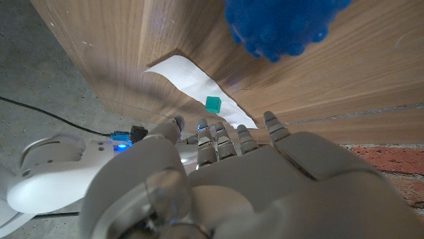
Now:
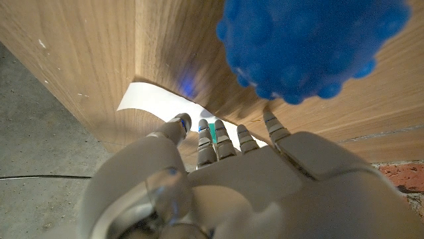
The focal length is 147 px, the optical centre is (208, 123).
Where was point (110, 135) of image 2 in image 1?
[110, 91]
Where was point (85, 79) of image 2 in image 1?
[92, 27]
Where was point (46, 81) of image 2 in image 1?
[51, 24]
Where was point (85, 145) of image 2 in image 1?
[82, 100]
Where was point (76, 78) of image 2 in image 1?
[83, 24]
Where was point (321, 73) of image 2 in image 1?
[286, 32]
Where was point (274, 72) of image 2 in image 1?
[255, 28]
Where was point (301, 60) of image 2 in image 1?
[272, 20]
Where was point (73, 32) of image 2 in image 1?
out of view
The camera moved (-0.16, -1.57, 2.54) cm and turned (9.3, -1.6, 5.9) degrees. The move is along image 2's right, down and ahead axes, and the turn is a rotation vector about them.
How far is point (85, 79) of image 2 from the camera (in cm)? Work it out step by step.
Match in image 1: (92, 27)
Lens distortion: small, but non-square pixels can throw off triangulation
Depth ~ 17.0 cm
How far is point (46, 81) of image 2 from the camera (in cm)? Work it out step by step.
Match in image 1: (51, 24)
Lens distortion: small, but non-square pixels can throw off triangulation
Depth ~ 18.2 cm
